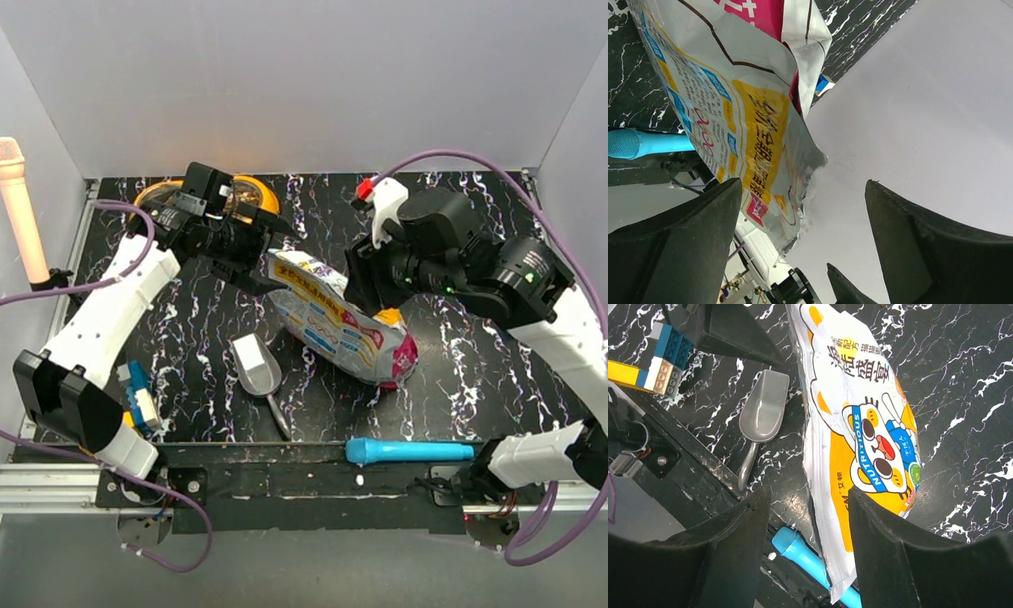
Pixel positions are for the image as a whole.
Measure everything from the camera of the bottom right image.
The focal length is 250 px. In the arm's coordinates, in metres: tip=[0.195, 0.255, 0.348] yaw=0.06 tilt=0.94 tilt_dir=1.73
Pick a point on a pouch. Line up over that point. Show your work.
Pouch: pixel (861, 399)
Going straight down, the gripper lands at: (818, 487)
Gap right in the picture ~ 0.042 m
Gap up in the picture ~ 0.098 m
Picture right, in the arm's axes = (cos(yaw), sin(yaw)) = (cos(0.06), sin(0.06)) = (0.998, 0.060)
Picture up, in the arm's axes = (-sin(yaw), cos(yaw)) = (-0.060, 0.998)
Move = gap right * picture right + gap up * picture up = 0.042 * (0.998, 0.060) + 0.098 * (-0.060, 0.998) = (0.036, 0.100) m
Goal = tip + move = (0.195, 0.255) + (0.036, 0.100) = (0.231, 0.355) m
Length of the move = sqrt(0.036**2 + 0.100**2) = 0.106 m
Lined up to begin with (within 0.02 m)? 0.106 >= 0.02, so no
